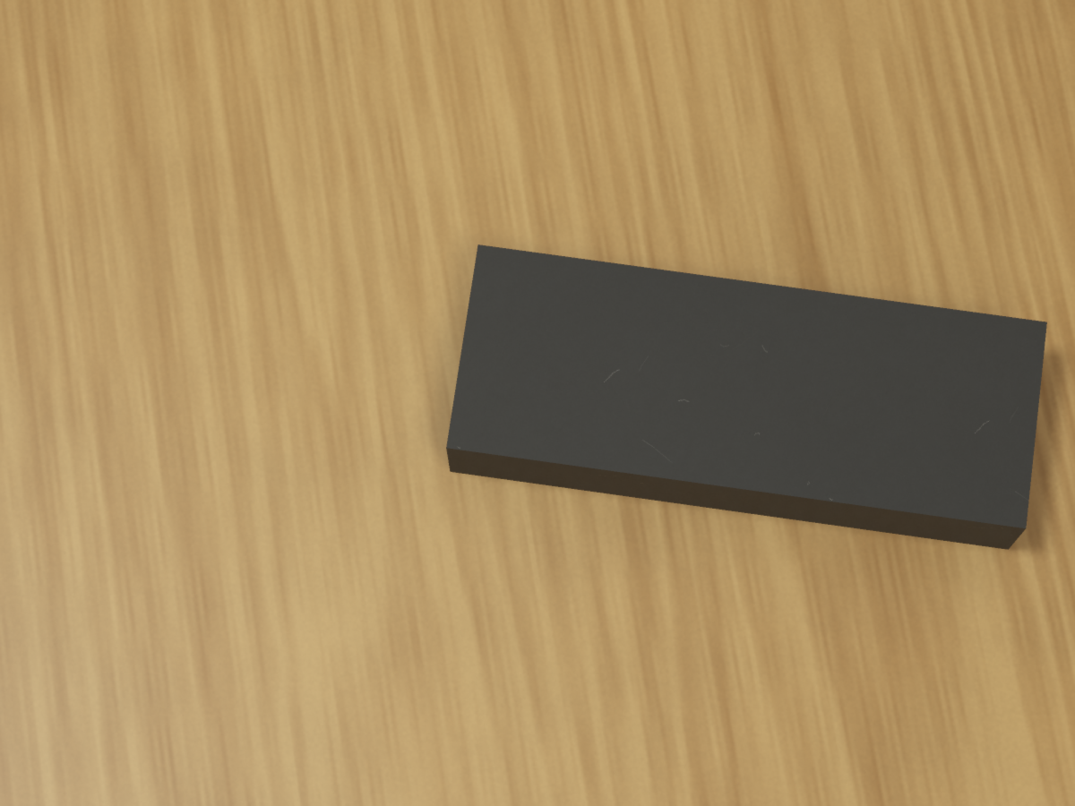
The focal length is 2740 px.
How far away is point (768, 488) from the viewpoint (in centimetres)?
43.7

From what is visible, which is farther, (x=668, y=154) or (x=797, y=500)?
(x=668, y=154)

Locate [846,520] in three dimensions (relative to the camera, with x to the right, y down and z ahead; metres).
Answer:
(0.050, 0.019, 0.448)

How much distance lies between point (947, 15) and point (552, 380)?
9.9cm

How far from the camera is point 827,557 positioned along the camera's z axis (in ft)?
1.482

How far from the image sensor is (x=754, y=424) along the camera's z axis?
1.441ft

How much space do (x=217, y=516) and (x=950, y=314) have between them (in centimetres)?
12.5

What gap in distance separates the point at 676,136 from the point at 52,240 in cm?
10.8

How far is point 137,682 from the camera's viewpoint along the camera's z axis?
0.447 metres

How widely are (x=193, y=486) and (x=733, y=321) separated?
3.68 inches

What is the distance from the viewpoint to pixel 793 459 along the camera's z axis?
1.437 feet

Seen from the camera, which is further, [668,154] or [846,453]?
[668,154]

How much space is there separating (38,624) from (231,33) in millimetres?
107

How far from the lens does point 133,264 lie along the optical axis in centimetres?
46.5

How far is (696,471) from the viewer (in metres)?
0.438

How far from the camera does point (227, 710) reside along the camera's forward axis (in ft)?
1.464

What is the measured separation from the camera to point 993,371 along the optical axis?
441 millimetres

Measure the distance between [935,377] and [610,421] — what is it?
5.3 cm

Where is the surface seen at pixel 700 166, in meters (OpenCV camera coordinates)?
(0.028, -0.040, 0.468)

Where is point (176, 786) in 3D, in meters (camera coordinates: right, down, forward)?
(-0.058, 0.062, 0.443)
